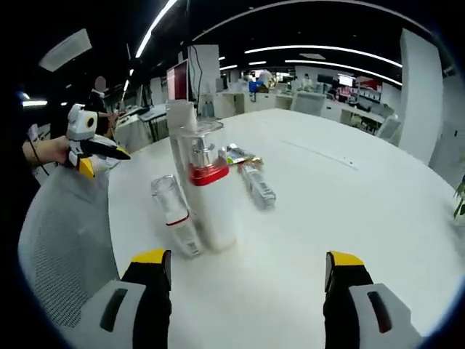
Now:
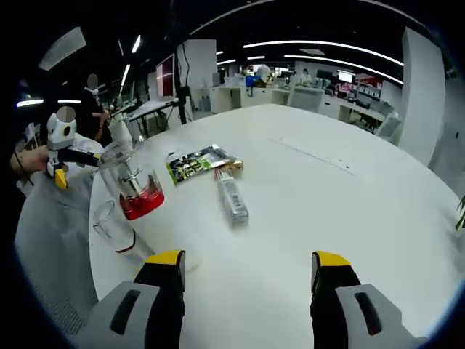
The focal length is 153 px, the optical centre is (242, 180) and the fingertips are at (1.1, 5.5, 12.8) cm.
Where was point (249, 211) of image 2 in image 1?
[276, 194]
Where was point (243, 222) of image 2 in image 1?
[270, 204]
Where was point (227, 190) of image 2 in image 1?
[254, 179]
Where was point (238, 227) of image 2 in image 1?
[267, 208]
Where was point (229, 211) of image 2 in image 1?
[258, 196]
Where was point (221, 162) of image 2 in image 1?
[241, 159]
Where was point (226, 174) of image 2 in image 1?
[250, 167]
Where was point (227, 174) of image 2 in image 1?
[251, 167]
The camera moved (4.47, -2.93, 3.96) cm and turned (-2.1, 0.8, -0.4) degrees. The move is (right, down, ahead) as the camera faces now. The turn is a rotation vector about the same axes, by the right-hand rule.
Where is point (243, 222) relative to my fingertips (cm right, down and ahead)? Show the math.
Match in image 1: (270, 204)
Lens distortion: small
Corrected for the turn = (270, 204) rotated by (2.1, -0.8, 0.4) degrees = (268, 198)
Disparity in x = 268 - 243 = 25 px
Pixels from centre = 268 - 242 = 26 px
Depth = (focal length * move right - pixels from centre * move ahead) / disparity = (153 * 4.47 - 26 * 3.96) / 25 = (683.91 - 102.96) / 25 = 580.95 / 25 = 23.2 cm
Right of the camera = (x - centre x) * depth / focal length = (243 - 242) * 23.2 / 153 = 0.2 cm
Down from the camera = (y - centre y) * depth / focal length = (222 - 180) * 23.2 / 153 = 6.4 cm
Offset = (right, down, depth) - fingertips = (0.2, 6.4, 23.2) - (1.1, 5.5, 12.8) = (-0.9, 0.9, 10.4) cm
Is that point where the fingertips would close? no
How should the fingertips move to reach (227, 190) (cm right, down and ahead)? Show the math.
Match in image 1: (254, 179)
Lens distortion: small
Corrected for the turn = (254, 179) rotated by (2.1, -0.8, 0.4) degrees = (252, 173)
Disparity in x = 252 - 227 = 25 px
Pixels from centre = 252 - 242 = 10 px
Depth = (focal length * move right - pixels from centre * move ahead) / disparity = (153 * 4.47 - 10 * 3.96) / 25 = (683.91 - 39.6) / 25 = 644.31 / 25 = 25.8 cm
Right of the camera = (x - centre x) * depth / focal length = (227 - 242) * 25.8 / 153 = -2.5 cm
Down from the camera = (y - centre y) * depth / focal length = (190 - 180) * 25.8 / 153 = 1.7 cm
Offset = (right, down, depth) - fingertips = (-2.5, 1.7, 25.8) - (1.1, 5.5, 12.8) = (-3.6, -3.8, 13.0) cm
Is that point where the fingertips would close? no
